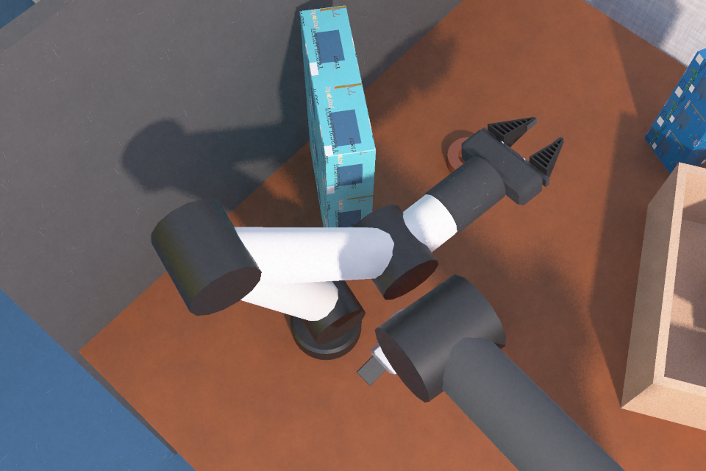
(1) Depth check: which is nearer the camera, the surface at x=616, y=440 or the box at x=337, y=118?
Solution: the box at x=337, y=118
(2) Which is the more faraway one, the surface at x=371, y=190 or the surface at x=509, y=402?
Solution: the surface at x=371, y=190
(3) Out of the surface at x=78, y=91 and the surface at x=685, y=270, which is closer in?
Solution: the surface at x=78, y=91
